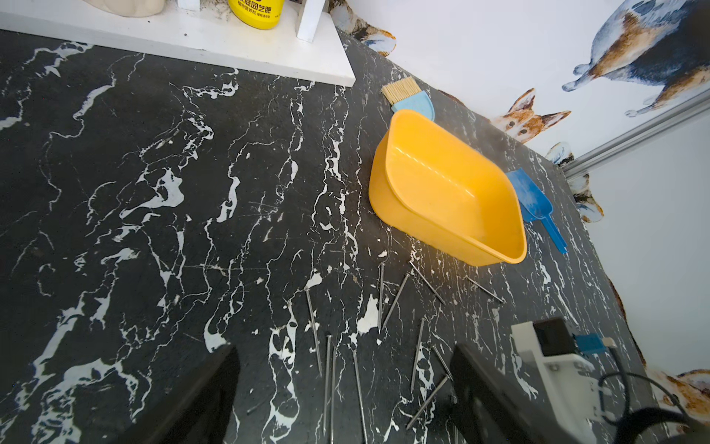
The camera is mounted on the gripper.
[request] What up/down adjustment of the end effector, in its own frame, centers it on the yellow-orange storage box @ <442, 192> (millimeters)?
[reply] 65 mm down.
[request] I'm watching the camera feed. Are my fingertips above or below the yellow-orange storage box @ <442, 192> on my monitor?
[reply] Below.
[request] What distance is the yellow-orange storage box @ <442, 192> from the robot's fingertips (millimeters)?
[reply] About 366 mm.
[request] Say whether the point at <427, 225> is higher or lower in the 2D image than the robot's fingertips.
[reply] Higher.
